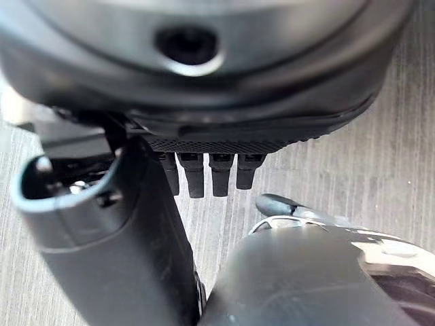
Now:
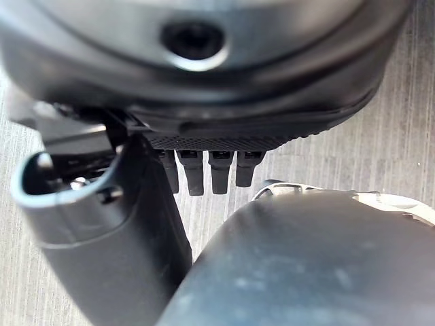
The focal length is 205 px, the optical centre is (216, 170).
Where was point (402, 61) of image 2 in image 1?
[391, 84]
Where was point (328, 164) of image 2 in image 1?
[323, 180]
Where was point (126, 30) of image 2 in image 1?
moved
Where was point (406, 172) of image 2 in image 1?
[398, 189]
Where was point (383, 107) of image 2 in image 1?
[374, 127]
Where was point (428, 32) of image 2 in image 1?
[416, 58]
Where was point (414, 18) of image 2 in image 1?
[402, 44]
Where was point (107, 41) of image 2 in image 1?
moved
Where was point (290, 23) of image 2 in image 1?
moved
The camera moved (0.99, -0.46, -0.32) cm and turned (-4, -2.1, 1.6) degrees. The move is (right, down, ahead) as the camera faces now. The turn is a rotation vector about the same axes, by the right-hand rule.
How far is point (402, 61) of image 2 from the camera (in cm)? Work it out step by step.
Match in image 1: (391, 84)
Lens distortion: small
Corrected for the turn = (391, 84) rotated by (4, 2.1, -1.6) degrees = (408, 58)
Shift in x = 408 - 402 = 6 px, too small to triangulate
Estimated depth ≈ 55.5 cm
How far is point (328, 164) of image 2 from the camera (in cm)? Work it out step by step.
Match in image 1: (323, 180)
Lens distortion: small
Corrected for the turn = (323, 180) rotated by (4, 2.1, -1.6) degrees = (333, 163)
Shift in x = 333 - 328 = 5 px, too small to triangulate
Estimated depth ≈ 60.3 cm
